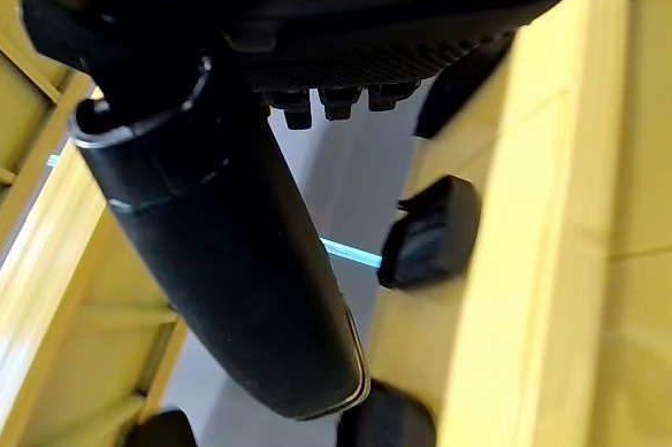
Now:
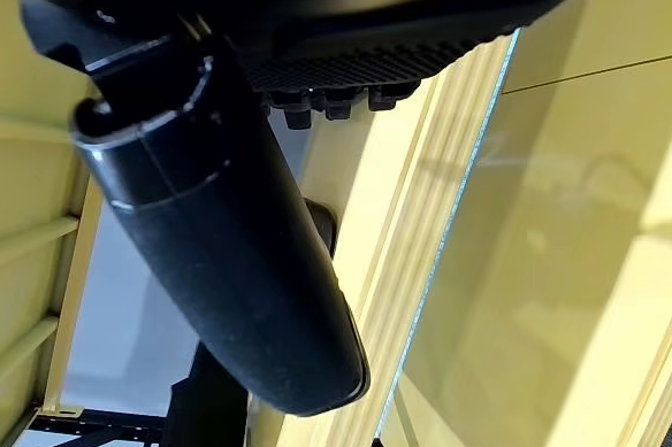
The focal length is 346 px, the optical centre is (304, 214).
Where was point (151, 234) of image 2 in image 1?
on the gripper
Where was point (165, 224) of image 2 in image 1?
on the gripper
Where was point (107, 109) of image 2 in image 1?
on the gripper
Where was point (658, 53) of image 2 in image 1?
out of view
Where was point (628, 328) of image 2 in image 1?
out of view
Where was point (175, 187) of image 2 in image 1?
on the gripper
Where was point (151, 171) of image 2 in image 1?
on the gripper
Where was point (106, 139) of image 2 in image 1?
on the gripper
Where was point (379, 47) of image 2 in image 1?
on the gripper
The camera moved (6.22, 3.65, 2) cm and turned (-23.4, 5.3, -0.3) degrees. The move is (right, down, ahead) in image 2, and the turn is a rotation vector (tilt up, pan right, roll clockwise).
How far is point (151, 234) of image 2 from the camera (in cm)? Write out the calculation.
Match in image 1: it moves with the camera, so can't triangulate
Estimated depth ~ 6.1 cm
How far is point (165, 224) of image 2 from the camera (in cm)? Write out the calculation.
Match in image 1: it moves with the camera, so can't triangulate
Estimated depth ~ 5.9 cm
